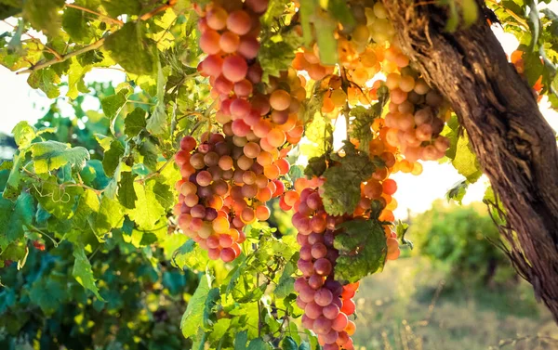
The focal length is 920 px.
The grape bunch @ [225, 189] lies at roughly 1132 mm from the camera.
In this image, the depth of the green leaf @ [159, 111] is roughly 1093 mm.
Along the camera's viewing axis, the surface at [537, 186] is 898 mm out.
